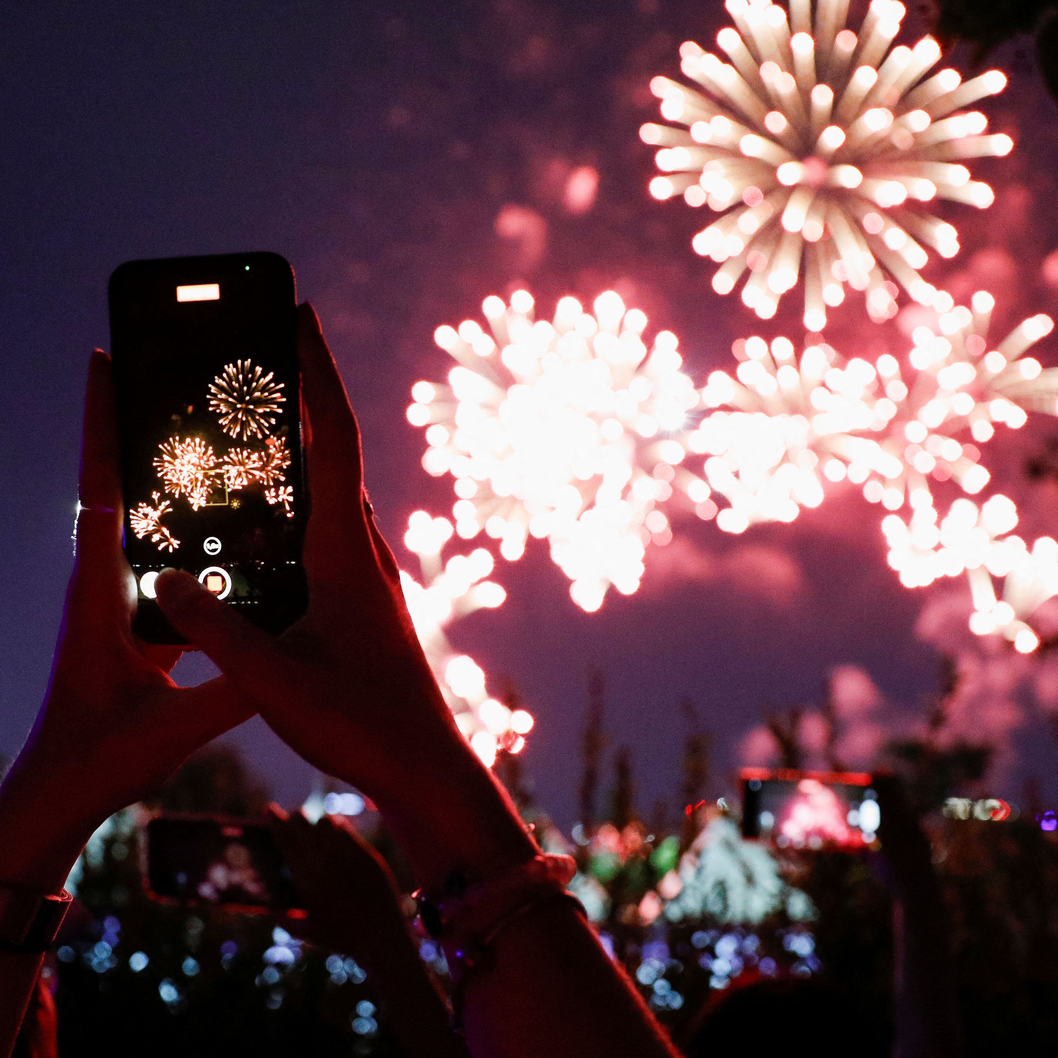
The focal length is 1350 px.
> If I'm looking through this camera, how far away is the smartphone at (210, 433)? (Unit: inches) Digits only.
21
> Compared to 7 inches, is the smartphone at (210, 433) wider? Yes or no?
No.
